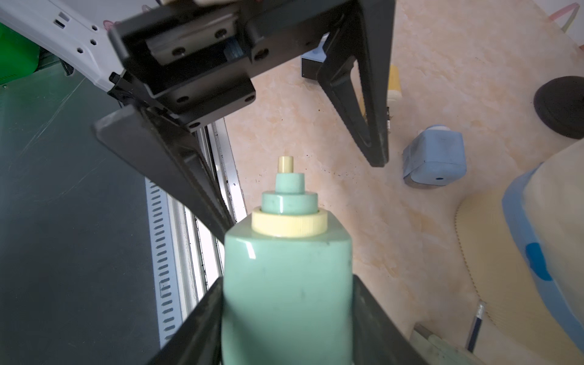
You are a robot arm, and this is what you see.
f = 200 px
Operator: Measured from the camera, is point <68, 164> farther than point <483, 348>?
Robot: yes
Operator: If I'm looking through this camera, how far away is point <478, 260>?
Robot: 28.5 cm, roughly.
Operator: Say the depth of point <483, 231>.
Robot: It's roughly 27.3 cm from the lens.
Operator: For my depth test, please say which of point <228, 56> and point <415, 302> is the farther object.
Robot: Farther: point <415, 302>
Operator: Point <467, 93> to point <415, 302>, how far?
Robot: About 37.4 cm apart.
